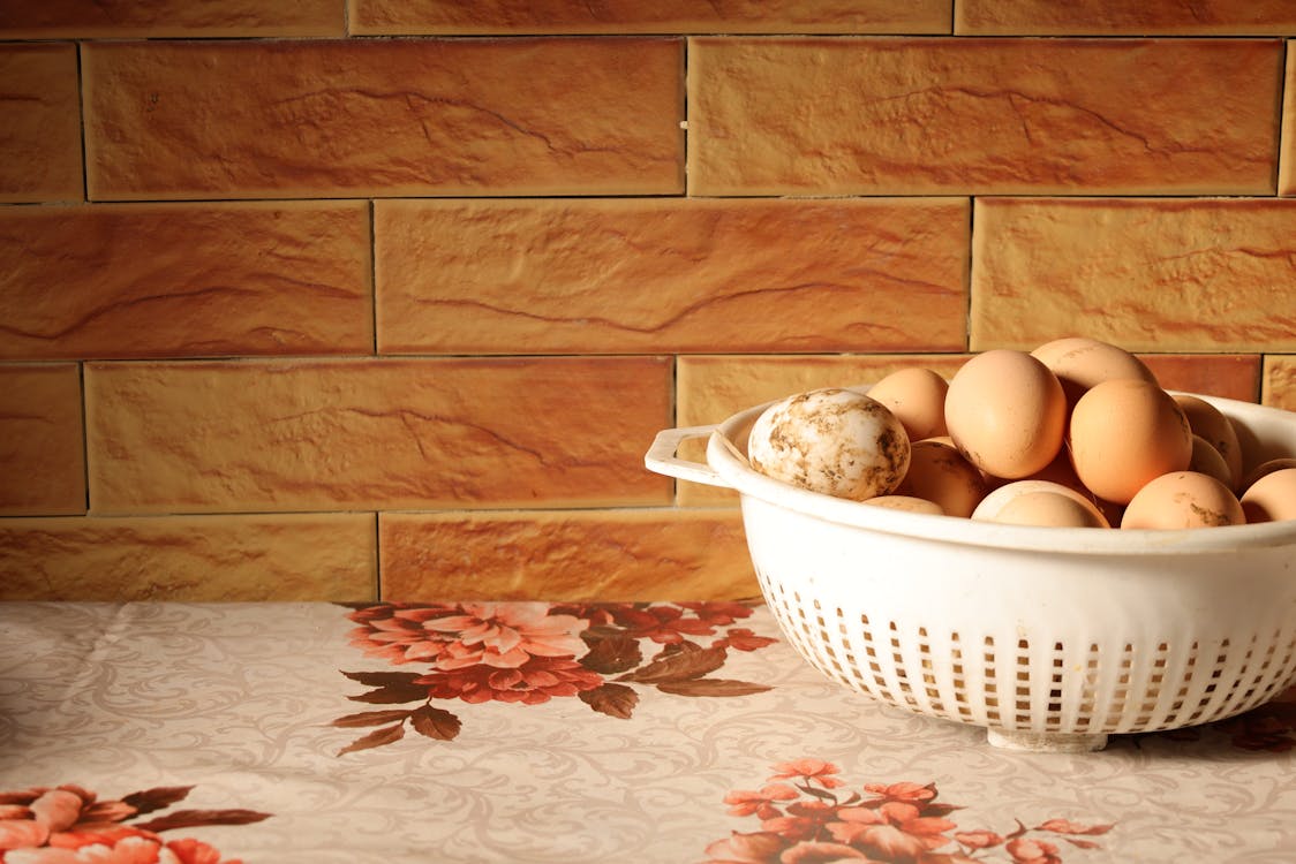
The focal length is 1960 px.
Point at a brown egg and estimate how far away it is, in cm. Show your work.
Pixel: (1031, 490)
Endpoints: (981, 499), (1093, 502)
Size in the image = sqrt((1093 - 981)^2 + (502 - 499)^2) = 112 px
Physical size ≈ 4.0 cm
Depth = focal length * physical size / size in the image = 1960 * 4.0 / 112 = 70.0 cm
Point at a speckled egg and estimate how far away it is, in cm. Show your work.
Pixel: (831, 444)
Endpoints: (751, 433), (909, 455)
Size in the image = sqrt((909 - 751)^2 + (455 - 433)^2) = 160 px
Physical size ≈ 5.8 cm
Depth = focal length * physical size / size in the image = 1960 * 5.8 / 160 = 71.0 cm
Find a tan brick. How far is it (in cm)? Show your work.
Pixel: (385, 116)
Endpoints: (90, 122), (680, 112)
Size in the image = sqrt((680 - 90)^2 + (122 - 112)^2) = 590 px
Physical size ≈ 25.6 cm
Depth = focal length * physical size / size in the image = 1960 * 25.6 / 590 = 85.0 cm
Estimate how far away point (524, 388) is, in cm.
87.1
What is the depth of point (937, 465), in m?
0.74
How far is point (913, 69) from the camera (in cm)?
84.7
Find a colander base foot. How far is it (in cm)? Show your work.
Pixel: (1045, 741)
Endpoints: (985, 737), (1106, 743)
Size in the image = sqrt((1106 - 985)^2 + (743 - 737)^2) = 121 px
Physical size ≈ 4.4 cm
Depth = focal length * physical size / size in the image = 1960 * 4.4 / 121 = 71.3 cm
